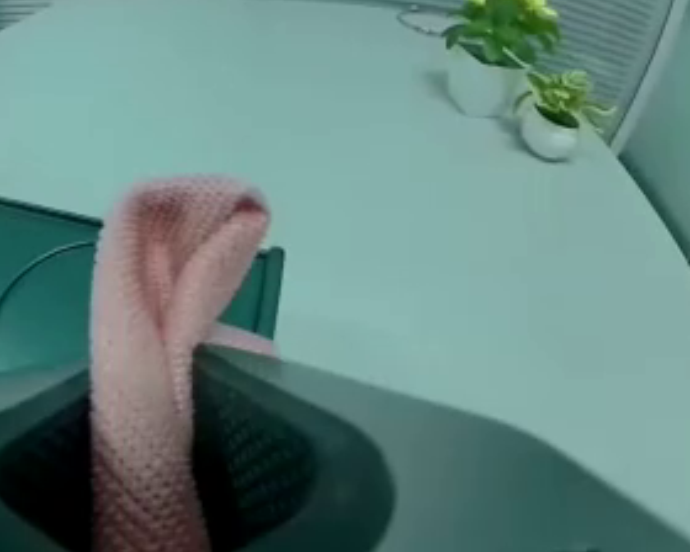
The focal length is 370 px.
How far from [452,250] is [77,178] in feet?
0.95

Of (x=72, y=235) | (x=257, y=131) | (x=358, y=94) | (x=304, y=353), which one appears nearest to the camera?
(x=72, y=235)

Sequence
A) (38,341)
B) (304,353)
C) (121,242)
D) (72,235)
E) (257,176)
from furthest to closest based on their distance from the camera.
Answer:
(257,176) > (304,353) > (72,235) > (38,341) > (121,242)

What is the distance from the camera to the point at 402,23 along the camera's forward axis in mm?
618

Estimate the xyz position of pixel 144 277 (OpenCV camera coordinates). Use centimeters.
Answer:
(-4.6, 0.2, 8.2)

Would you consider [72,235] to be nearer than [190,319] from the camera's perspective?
No

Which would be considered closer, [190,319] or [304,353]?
[190,319]

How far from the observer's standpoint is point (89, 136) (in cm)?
26.4

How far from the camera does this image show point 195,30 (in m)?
0.46

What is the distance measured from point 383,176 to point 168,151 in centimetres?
18.3

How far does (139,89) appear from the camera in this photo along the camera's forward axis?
32.7 cm

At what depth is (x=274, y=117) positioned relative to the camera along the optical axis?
13.46 inches

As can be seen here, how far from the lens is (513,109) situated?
389 mm

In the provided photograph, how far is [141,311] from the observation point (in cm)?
7.7

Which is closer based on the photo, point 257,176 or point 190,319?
point 190,319

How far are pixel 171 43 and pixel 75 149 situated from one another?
28.5 centimetres

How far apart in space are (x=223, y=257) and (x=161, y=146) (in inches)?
9.53

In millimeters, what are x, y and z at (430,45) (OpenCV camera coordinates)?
(162, -347, 557)

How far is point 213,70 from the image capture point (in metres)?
0.38

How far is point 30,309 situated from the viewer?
4.49 inches

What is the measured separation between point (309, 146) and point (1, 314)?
10.82 inches

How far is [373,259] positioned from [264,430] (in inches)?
7.48

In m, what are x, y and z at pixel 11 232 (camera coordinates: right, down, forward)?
(-0.149, -0.010, 0.126)
